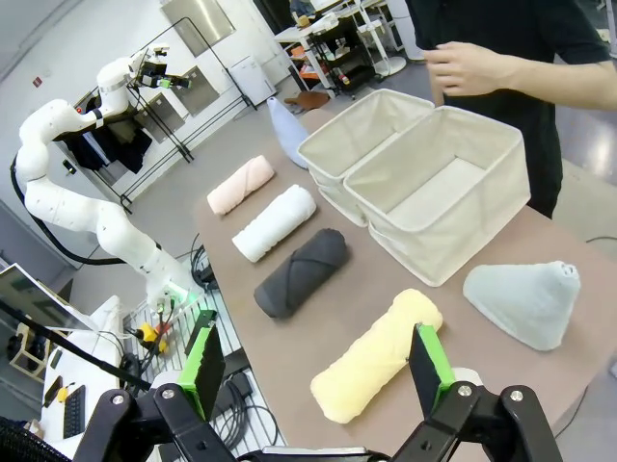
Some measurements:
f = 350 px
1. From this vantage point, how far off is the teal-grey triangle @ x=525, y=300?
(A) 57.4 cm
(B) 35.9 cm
B
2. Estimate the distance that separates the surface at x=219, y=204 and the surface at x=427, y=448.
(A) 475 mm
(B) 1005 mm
B
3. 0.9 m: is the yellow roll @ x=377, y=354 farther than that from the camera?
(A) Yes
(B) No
B
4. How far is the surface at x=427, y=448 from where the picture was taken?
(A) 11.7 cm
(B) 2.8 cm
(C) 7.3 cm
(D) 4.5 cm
C
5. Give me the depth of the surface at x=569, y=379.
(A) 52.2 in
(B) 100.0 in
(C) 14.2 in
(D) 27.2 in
C
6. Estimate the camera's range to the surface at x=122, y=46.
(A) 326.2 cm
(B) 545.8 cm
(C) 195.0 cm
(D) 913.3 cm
A
